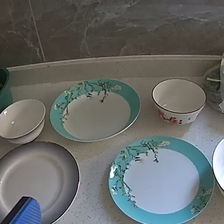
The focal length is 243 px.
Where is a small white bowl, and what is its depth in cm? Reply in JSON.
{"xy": [20, 119], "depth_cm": 50.0}
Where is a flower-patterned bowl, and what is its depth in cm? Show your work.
Pixel: (179, 100)
Edges: (153, 101), (205, 101)
Size in pixels = 205 - 153 = 52 px
Real size: about 11.2 cm
Depth = focal length * real size / size in pixels = 243 * 11.2 / 52 = 52.3 cm
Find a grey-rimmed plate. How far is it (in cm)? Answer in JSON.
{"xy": [33, 180], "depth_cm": 42.6}
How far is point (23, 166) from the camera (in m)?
0.450
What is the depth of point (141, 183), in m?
0.419
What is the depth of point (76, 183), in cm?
41.1
